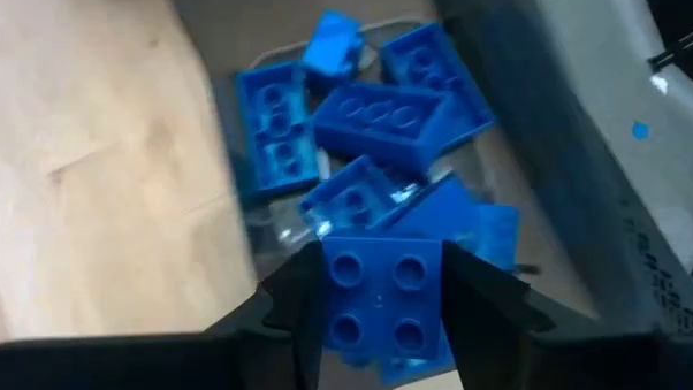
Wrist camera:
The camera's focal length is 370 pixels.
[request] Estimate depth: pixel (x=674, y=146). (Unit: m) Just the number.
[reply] 1.062
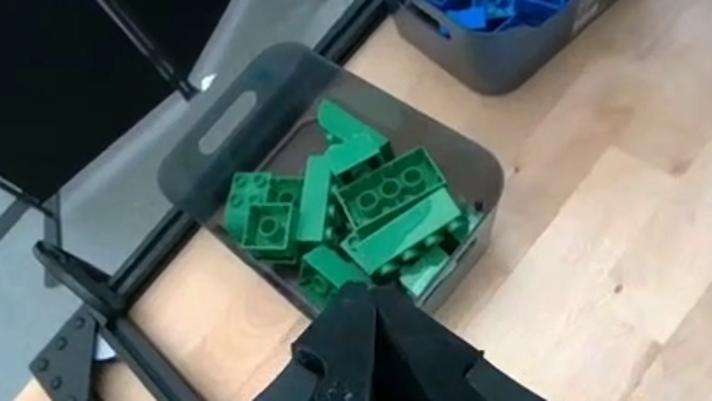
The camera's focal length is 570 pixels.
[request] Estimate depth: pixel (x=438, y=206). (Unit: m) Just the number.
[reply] 0.331
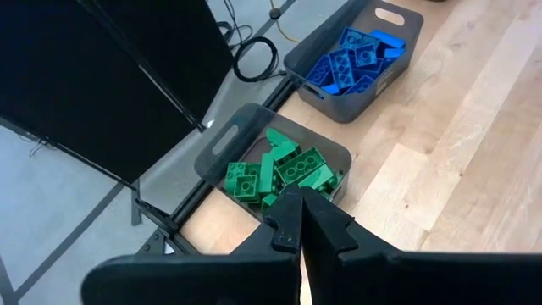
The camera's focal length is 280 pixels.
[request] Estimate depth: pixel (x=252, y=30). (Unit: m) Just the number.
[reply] 2.024
